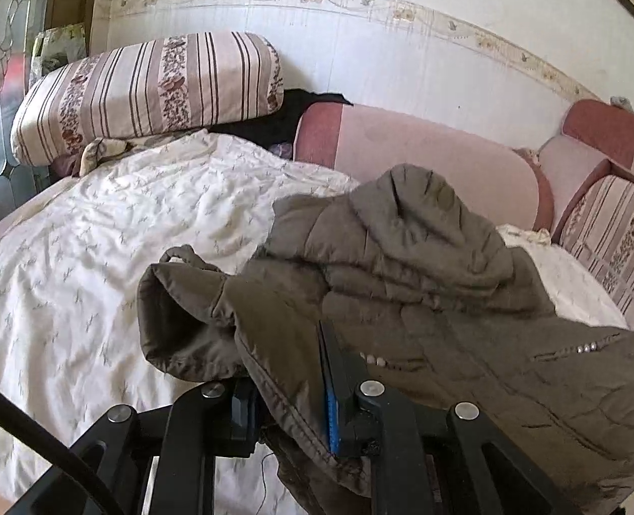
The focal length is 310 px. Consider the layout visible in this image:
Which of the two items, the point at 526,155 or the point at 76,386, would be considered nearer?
the point at 76,386

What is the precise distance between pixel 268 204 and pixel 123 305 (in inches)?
14.42

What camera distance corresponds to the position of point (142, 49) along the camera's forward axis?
634 millimetres

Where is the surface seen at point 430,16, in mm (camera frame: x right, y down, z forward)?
(399, -791, 751)

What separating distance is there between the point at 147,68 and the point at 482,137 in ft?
3.597

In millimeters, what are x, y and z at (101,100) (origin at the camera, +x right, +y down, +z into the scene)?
(-517, -384, 548)

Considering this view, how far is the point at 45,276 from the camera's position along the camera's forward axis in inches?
11.74

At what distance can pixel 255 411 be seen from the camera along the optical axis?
76 mm

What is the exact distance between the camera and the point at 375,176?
29.36 inches

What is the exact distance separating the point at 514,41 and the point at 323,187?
947 millimetres

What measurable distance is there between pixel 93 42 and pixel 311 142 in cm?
98.1

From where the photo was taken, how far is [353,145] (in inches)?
28.96

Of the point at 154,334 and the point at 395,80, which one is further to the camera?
the point at 395,80

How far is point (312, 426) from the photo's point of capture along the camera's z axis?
80 millimetres

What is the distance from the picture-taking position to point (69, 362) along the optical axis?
221 millimetres

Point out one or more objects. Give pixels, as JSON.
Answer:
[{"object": "olive jacket", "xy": [446, 295]}]

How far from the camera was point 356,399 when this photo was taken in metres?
0.076

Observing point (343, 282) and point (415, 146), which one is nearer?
point (343, 282)
